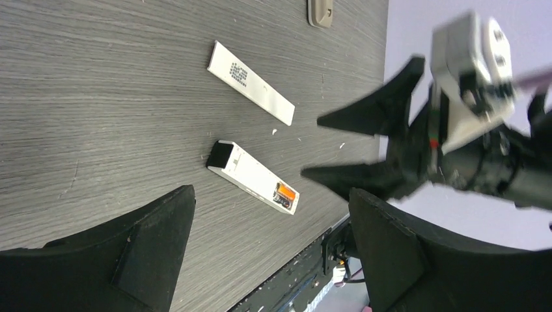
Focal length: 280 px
* **depth of the point at (73, 112) (cm):** 16.8
* **the point at (145, 129) camera range (cm):** 20.8
* **the point at (145, 129) / the point at (479, 155) distance (cm):** 25.2
* **the point at (61, 207) depth (from camera) (cm):** 16.8
